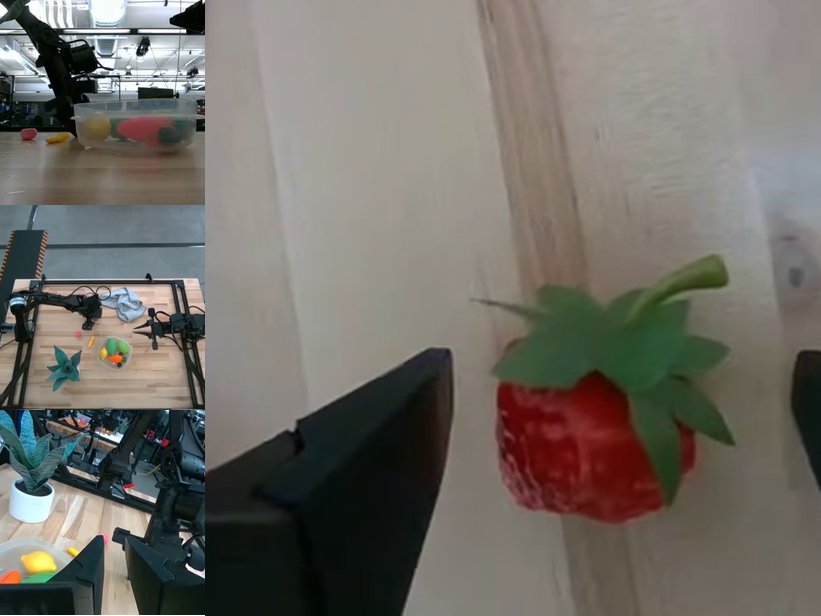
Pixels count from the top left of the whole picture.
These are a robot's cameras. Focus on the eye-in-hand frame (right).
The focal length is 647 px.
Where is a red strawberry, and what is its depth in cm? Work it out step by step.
Location: (599, 412)
Edge pixels: (610, 307), (618, 521)
Apparent size = sqrt((618 - 610)**2 + (521 - 307)**2) = 214 px
True size ~ 3.8 cm
Distance = focal length * true size / apparent size = 647 * 3.8 / 214 = 11.5 cm
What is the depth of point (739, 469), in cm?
12.6
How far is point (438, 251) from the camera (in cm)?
14.0
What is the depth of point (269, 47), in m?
0.15
